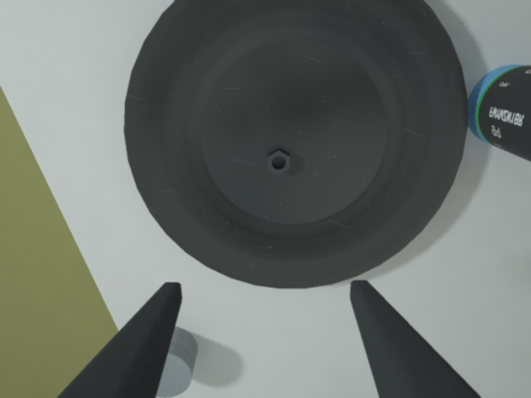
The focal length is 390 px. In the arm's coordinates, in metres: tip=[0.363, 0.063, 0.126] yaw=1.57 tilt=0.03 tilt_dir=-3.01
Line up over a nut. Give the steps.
Nut: pixel (280, 168)
Spot straight below the gripper: (265, 172)
Error right in the picture: about 0.010 m
Error up in the picture: about 0.005 m
Picture right, in the arm's axes = (cos(yaw), sin(yaw)) = (cos(1.57), sin(1.57)) = (0.001, 1.000)
Picture up, in the arm's axes = (-sin(yaw), cos(yaw)) = (-1.000, 0.001)
Move = error right * picture right + error up * picture up = 0.010 * (0.001, 1.000) + 0.005 * (-1.000, 0.001) = (-0.005, 0.010) m
New position = tip + move = (0.363, 0.063) + (-0.005, 0.010) = (0.358, 0.073) m
Length of the move = sqrt((-0.005)^2 + 0.010^2) = 0.011 m
Lined up already (within 0.02 m)? 0.011 < 0.02, so yes
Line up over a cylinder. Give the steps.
Cylinder: pixel (178, 364)
Spot straight below the gripper: (265, 172)
Error right in the picture: about -0.074 m
Error up in the picture: about -0.157 m
Picture right, in the arm's axes = (cos(yaw), sin(yaw)) = (cos(1.57), sin(1.57)) = (0.001, 1.000)
Picture up, in the arm's axes = (-sin(yaw), cos(yaw)) = (-1.000, 0.001)
Move = error right * picture right + error up * picture up = -0.074 * (0.001, 1.000) + (-0.157) * (-1.000, 0.001) = (0.157, -0.074) m
New position = tip + move = (0.363, 0.063) + (0.157, -0.074) = (0.520, -0.011) m
Length of the move = sqrt(0.157^2 + (-0.074)^2) = 0.174 m
Lined up already (within 0.02 m)? 0.174 >= 0.02, so no
